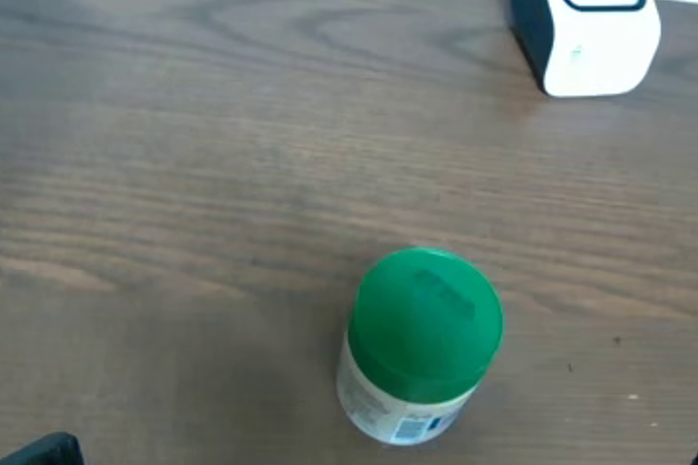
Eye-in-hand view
Q1. In this picture, how far from the camera is the green-lidded jar?
Options: 5.8 inches | 10.5 inches
A1. 10.5 inches

Q2. Set the gripper width for the green-lidded jar: how wide is it?
Options: 2.3 inches | 0.6 inches | 4.4 inches | 1.2 inches
A2. 2.3 inches

Q3. how long is the green-lidded jar
Options: 3.9 inches | 6.9 inches | 12.1 inches | 21.5 inches
A3. 3.9 inches

